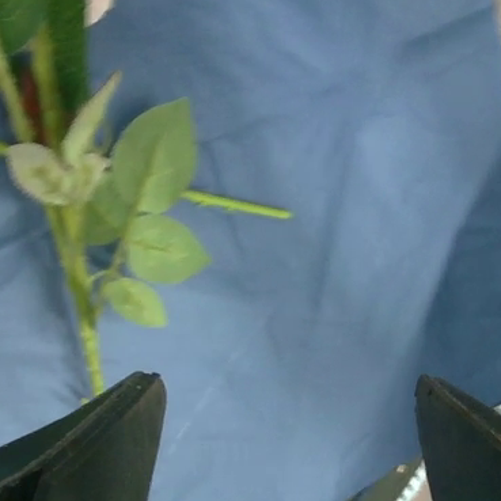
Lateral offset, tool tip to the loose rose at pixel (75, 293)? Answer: Left by 3.8 in.
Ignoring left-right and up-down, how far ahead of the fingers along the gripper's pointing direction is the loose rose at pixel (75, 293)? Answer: 3.0 in.
